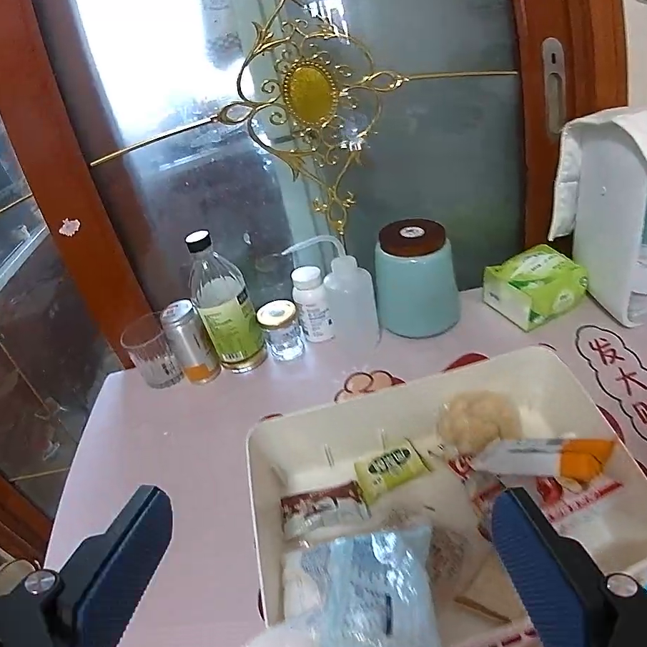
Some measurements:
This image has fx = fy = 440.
If this photo were rotated 180 degrees, which side would the green tissue box at (541, 284) be on, left or right?
Left.
Is it true that the part of the white tray at (636, 526) is anywhere but the right half of the image?
No.
